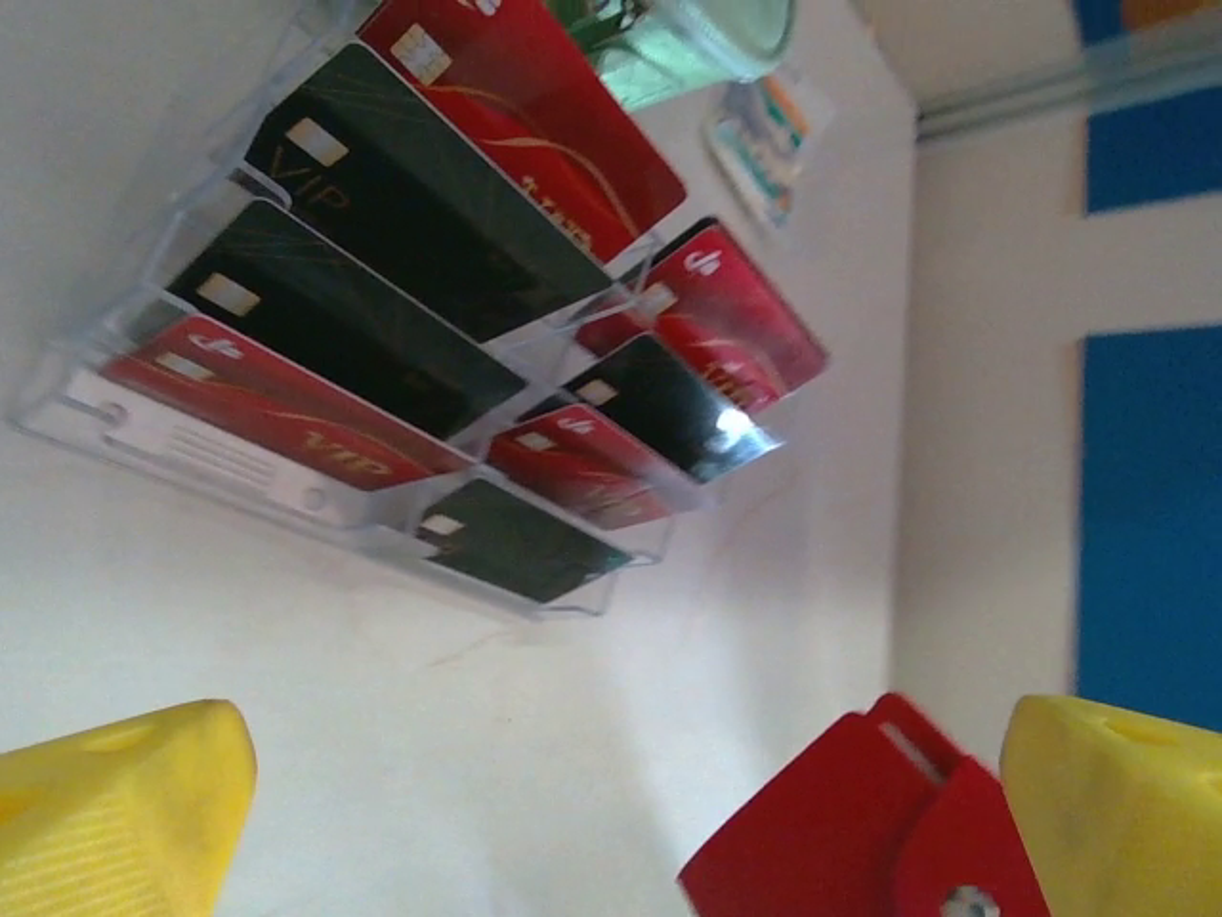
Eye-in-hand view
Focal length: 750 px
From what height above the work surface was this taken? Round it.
The camera is at 22 cm.
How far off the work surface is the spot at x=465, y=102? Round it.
Its height is 9 cm.
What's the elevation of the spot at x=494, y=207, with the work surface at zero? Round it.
It's 9 cm up.
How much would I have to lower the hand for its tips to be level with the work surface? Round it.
The tips are 17 cm up.
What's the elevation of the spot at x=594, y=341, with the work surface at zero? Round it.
It's 8 cm up.
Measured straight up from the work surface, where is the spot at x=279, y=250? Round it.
It's 6 cm up.
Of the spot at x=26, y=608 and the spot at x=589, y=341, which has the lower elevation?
The spot at x=26, y=608 is lower.
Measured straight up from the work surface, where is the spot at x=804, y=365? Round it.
Its height is 11 cm.
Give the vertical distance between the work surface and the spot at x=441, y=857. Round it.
It's 0 cm up.
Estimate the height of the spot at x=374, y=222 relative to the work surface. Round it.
It's 6 cm up.
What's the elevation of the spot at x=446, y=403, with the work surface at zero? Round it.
It's 5 cm up.
